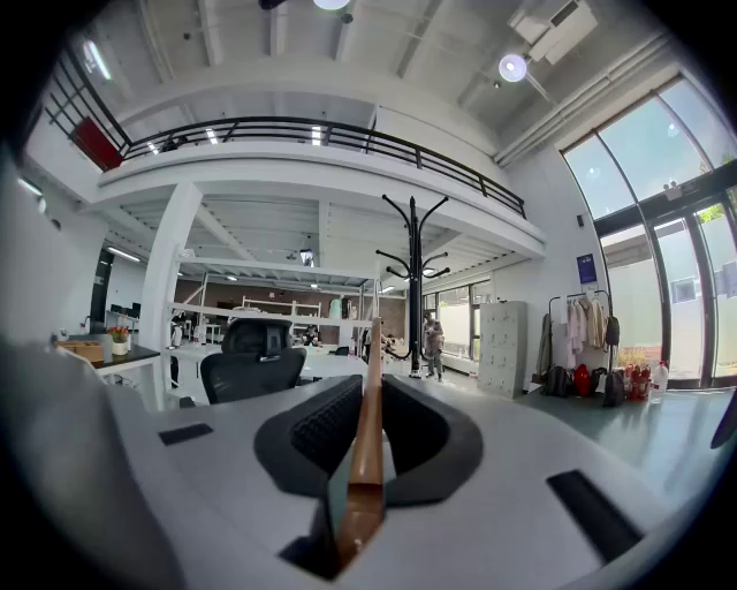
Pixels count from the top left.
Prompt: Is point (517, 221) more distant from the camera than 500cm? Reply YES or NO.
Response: NO.

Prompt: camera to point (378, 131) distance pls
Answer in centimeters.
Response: Approximately 196.2cm.

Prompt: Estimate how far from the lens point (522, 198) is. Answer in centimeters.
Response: Somewhere near 259.3cm.

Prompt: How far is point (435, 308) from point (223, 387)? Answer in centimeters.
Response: It comes to 520.9cm.

